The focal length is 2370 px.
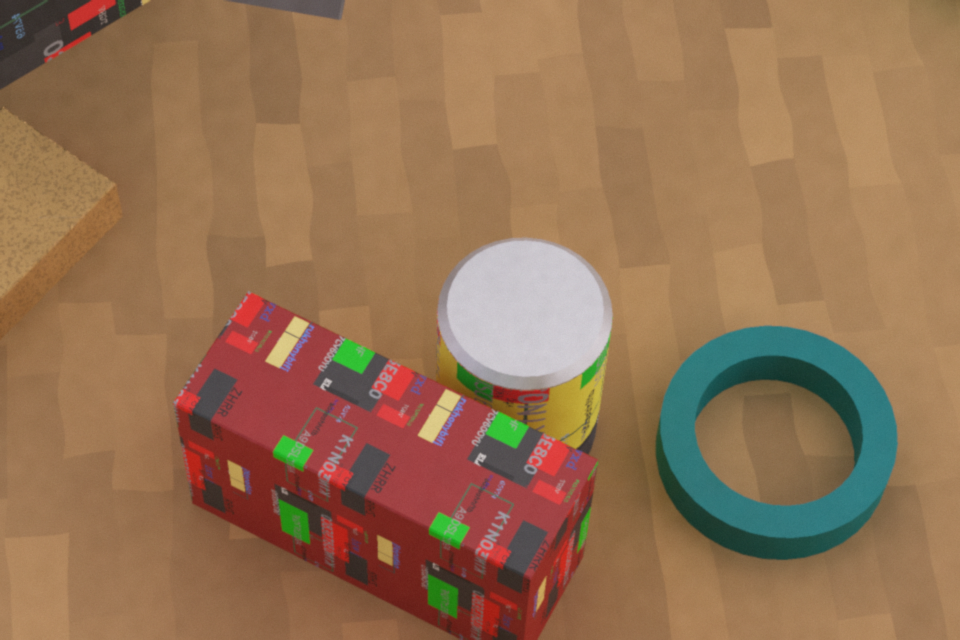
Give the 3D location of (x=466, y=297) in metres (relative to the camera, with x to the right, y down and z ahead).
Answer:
(-0.006, -0.009, 0.998)

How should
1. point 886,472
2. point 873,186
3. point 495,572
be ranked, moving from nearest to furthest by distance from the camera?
point 495,572 → point 886,472 → point 873,186

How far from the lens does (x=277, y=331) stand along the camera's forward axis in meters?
0.999

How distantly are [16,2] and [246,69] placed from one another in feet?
0.396

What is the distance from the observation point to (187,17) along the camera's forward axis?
1.202 meters

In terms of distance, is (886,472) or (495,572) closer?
(495,572)

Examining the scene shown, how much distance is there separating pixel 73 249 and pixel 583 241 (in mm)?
243

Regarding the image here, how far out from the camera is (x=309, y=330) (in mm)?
1000

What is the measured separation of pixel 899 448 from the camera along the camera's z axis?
1092 millimetres

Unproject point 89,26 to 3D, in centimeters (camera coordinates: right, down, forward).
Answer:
(-19.6, -14.7, 118.8)

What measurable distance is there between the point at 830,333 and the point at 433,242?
0.638ft

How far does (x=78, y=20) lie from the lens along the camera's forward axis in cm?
117.8

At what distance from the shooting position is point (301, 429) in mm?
977

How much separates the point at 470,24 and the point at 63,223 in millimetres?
239

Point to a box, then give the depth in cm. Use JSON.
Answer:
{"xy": [383, 475], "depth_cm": 96.7}

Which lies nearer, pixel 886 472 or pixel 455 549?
pixel 455 549

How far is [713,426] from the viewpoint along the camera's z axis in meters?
1.095

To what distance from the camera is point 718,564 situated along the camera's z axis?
106.0 cm
